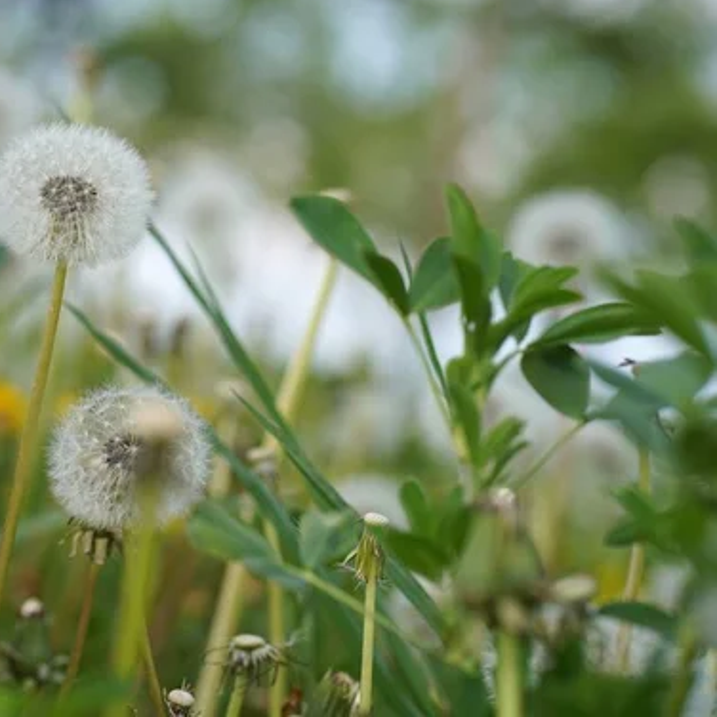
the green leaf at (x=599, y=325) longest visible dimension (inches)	1.3
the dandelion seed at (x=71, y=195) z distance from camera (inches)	22.2
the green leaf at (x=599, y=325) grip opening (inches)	0.4
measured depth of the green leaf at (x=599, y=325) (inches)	22.0
